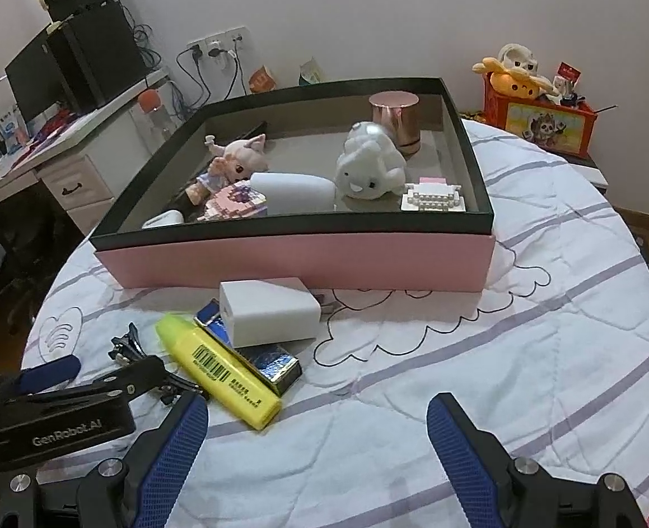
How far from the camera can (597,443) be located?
4.65 inches

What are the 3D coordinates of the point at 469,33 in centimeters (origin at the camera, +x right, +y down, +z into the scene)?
(45.5, -74.7, 84.8)

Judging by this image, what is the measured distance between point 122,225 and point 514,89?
3.047 ft

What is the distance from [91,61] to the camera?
802 millimetres

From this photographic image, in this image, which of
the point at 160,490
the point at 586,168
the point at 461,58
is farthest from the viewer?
the point at 461,58

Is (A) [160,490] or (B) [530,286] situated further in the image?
(B) [530,286]

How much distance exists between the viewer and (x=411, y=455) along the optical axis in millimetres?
140

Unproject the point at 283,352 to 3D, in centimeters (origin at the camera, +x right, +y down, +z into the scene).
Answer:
(-2.2, 4.8, 18.2)

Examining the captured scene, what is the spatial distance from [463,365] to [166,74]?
142.0 centimetres

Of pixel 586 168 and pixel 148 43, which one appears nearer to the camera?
pixel 586 168

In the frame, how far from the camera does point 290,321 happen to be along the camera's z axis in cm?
18.5

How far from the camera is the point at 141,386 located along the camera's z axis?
0.159 m

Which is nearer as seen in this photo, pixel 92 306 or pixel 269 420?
pixel 269 420

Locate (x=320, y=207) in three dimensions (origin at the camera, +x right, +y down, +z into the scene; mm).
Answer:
(-3, -36, 217)

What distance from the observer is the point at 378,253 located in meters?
0.191

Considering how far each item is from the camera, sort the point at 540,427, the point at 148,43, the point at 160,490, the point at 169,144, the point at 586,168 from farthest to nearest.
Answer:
1. the point at 148,43
2. the point at 586,168
3. the point at 169,144
4. the point at 540,427
5. the point at 160,490

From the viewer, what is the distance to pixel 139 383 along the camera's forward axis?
0.158 m

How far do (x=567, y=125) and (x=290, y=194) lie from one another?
38.18 inches

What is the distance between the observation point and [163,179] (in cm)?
31.5

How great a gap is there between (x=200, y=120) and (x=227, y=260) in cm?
24.9

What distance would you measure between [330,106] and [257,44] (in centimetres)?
93.0

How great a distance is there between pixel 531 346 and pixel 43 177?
1.351 m

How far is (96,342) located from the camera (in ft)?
0.733
